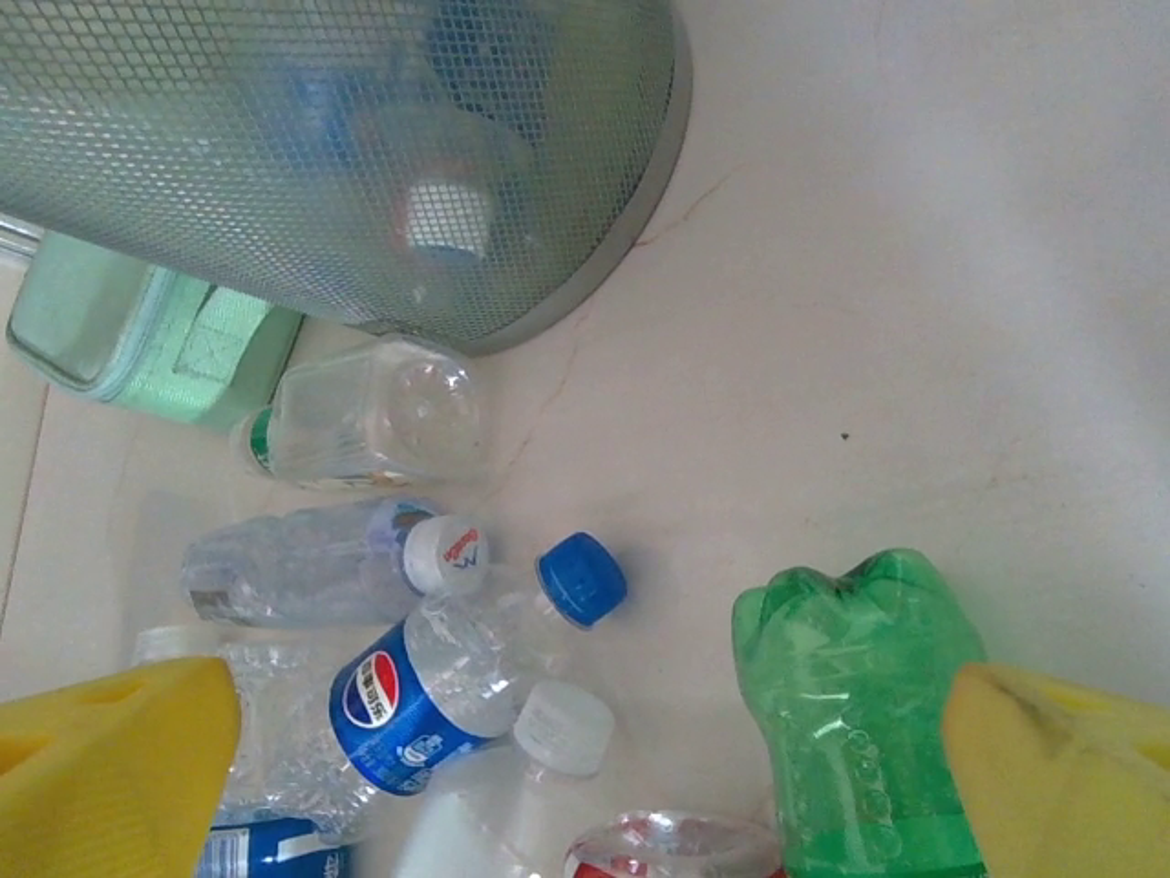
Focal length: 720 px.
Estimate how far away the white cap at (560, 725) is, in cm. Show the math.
Actual size ≈ 2.9 cm
Endpoints: (525, 708), (605, 748)
Size in pixels = √((605 − 525)² + (748 − 708)²) = 89 px
Depth = focal length × actual size ÷ size in pixels = 720 × 2.9 ÷ 89 = 23.5 cm
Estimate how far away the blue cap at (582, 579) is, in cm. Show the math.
Actual size ≈ 3.0 cm
Endpoints: (556, 545), (608, 613)
Size in pixels = √((608 − 556)² + (613 − 545)²) = 86 px
Depth = focal length × actual size ÷ size in pixels = 720 × 3.0 ÷ 86 = 25.1 cm
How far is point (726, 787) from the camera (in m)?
0.232
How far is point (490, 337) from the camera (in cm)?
31.9
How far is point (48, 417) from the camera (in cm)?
67.5
